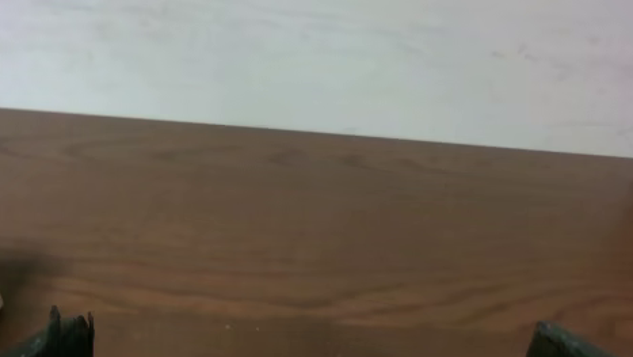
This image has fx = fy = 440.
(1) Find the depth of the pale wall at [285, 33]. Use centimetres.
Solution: ~56.0 centimetres
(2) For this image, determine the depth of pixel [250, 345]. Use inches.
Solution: ~11.6 inches
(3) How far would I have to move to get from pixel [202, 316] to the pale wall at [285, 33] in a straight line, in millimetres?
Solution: ~378 millimetres
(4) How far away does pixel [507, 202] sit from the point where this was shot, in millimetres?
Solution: ~505 millimetres
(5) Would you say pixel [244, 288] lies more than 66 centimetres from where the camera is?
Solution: nope
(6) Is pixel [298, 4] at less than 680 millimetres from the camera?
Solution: yep
